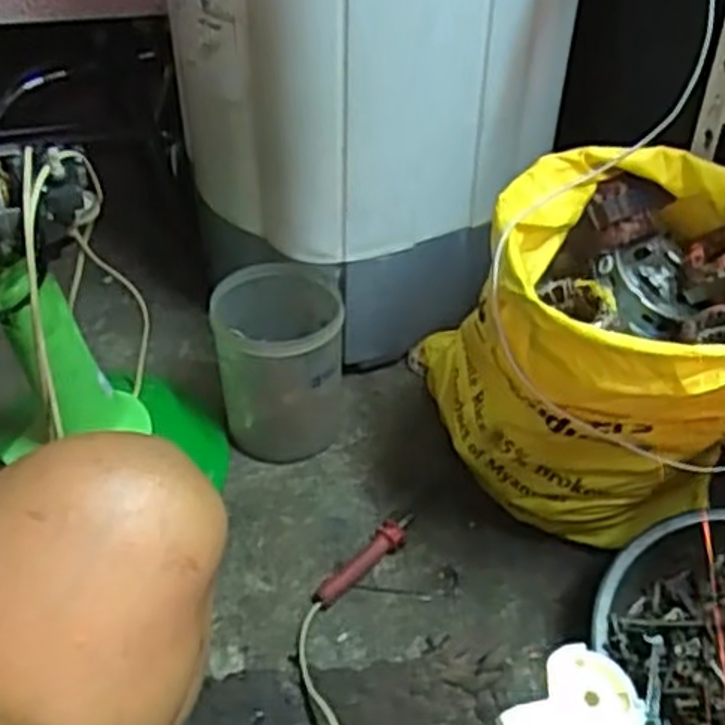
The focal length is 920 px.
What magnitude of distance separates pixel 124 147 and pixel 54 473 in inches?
35.24

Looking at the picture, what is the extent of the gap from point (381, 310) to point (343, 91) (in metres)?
0.26

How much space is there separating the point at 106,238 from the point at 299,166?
347 millimetres

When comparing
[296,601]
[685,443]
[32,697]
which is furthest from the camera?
[296,601]

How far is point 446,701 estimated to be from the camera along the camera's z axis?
838mm

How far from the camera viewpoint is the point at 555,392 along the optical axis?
74.5 centimetres

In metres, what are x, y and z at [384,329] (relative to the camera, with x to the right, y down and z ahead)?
(0.029, -0.041, 1.097)

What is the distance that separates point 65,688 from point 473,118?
0.76 meters

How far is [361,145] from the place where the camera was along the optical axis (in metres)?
1.01

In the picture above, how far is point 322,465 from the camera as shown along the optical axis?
1.04 m

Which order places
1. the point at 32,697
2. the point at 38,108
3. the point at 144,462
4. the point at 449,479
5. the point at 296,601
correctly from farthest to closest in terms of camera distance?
the point at 38,108 → the point at 449,479 → the point at 296,601 → the point at 144,462 → the point at 32,697

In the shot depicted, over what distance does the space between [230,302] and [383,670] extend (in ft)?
1.32

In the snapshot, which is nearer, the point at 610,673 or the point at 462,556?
the point at 610,673

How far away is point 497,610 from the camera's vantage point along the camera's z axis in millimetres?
912

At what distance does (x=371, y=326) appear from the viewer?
3.576 feet

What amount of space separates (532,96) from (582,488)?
45.1cm

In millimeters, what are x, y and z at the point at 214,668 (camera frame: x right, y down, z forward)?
(-132, 277, 876)

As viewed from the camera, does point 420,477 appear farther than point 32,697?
Yes

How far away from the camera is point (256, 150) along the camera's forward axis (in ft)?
3.43

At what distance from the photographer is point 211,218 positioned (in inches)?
40.76

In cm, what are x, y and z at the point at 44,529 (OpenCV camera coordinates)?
(-13.1, 6.8, 39.9)

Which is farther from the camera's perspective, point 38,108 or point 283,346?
point 38,108

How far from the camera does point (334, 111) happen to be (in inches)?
38.96
